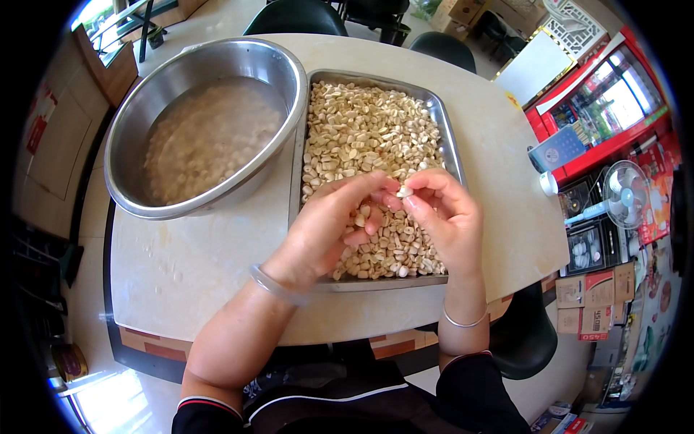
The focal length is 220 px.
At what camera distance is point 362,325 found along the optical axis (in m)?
0.29

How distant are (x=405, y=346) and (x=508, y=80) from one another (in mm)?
2515

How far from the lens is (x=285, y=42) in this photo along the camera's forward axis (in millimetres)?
410

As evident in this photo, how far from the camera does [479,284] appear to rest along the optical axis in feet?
0.75

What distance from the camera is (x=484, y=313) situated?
0.26 metres

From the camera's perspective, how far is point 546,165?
0.47 meters

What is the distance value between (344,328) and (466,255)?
0.614 feet

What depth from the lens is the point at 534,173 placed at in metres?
0.49

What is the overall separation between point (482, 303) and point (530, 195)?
16.29 inches

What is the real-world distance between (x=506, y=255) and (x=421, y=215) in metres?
0.32

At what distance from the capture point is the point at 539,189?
0.47 metres

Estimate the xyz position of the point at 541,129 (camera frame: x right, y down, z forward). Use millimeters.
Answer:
(1902, -892, 1428)

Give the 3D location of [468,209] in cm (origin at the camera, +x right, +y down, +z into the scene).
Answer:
(11.6, -1.0, 19.5)

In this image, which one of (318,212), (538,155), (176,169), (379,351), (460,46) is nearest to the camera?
(318,212)

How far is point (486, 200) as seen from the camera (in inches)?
15.55

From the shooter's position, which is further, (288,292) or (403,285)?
(403,285)

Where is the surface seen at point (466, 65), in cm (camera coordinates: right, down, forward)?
(44.0, -57.9, 59.6)

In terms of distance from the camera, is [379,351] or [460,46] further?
[379,351]

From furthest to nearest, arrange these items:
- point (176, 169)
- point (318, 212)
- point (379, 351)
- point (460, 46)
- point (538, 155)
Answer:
point (379, 351) → point (460, 46) → point (538, 155) → point (176, 169) → point (318, 212)

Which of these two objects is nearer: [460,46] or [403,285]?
[403,285]

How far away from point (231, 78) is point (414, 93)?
0.37 metres

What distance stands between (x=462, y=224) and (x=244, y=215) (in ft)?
0.91

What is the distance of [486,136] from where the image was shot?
460 mm
